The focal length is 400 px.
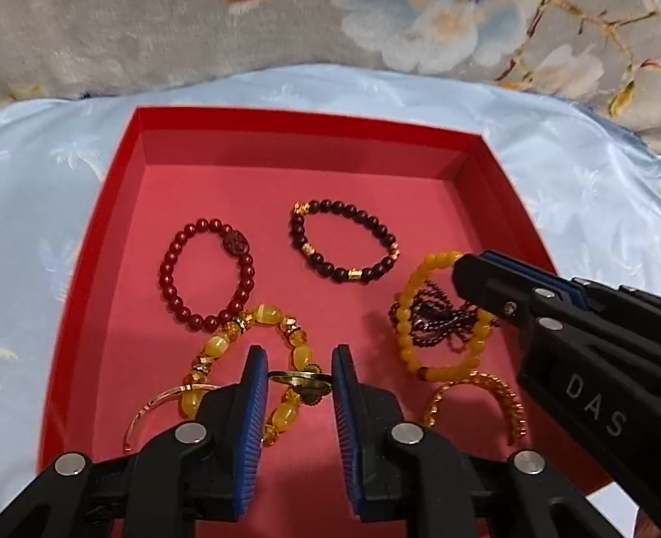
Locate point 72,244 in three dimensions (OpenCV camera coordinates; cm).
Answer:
(-14.9, -1.3, 19.9)

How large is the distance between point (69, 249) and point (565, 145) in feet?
1.403

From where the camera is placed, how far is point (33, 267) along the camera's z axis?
0.603ft

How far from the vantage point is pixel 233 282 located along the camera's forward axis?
0.708 feet

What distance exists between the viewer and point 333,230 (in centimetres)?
25.1

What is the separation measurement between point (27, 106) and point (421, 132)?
34.2cm

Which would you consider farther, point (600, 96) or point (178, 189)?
point (600, 96)

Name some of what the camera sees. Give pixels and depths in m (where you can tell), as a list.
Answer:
- yellow bead bracelet [249, 344]
- red tray [298, 118]: 0.244 m
- small gold ring [301, 383]

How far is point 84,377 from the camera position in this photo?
14.9 cm

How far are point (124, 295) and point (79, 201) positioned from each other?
3.06 inches

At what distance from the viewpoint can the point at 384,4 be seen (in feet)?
1.020

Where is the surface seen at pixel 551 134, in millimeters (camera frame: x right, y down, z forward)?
(223, -130, 342)

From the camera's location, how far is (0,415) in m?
0.136

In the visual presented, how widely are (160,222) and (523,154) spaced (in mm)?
298

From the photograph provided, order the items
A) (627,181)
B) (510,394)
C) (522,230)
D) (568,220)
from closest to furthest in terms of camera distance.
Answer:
1. (510,394)
2. (522,230)
3. (568,220)
4. (627,181)

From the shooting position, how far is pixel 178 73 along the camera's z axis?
331mm

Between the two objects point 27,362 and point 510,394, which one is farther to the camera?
point 510,394

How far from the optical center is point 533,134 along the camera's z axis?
12.99 inches
